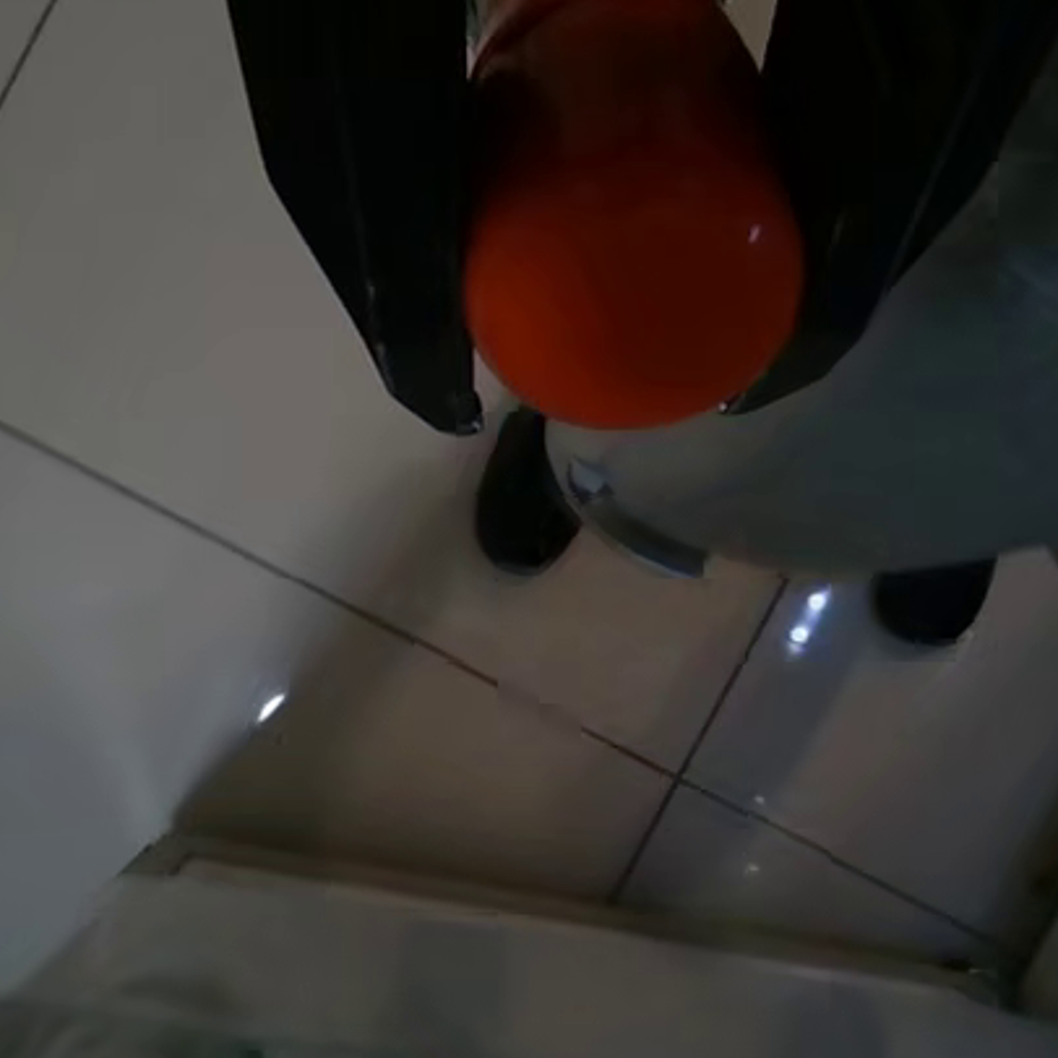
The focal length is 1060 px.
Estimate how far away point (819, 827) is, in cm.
59.9
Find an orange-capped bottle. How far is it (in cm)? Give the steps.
Position in the image: (634, 274)
Endpoints: (472, 170), (772, 170)
Size in pixels = 772 - 472 = 300 px
Physical size ≈ 2.1 cm
Distance = focal length × physical size / size in pixels = 1060 × 2.1 / 300 = 7.4 cm
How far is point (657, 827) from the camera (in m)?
0.594
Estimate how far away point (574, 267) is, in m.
0.073
